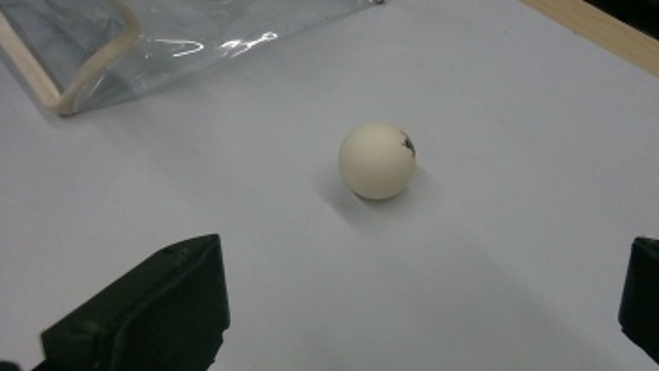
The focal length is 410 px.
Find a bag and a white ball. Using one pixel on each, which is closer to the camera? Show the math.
Bag: at (73, 47), depth ≈ 26.5 cm
White ball: at (377, 148), depth ≈ 19.6 cm
Comparison: 19.6 < 26.5
Closer: white ball
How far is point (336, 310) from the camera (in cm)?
18.5
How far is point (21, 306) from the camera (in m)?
0.173
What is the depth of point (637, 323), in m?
0.085
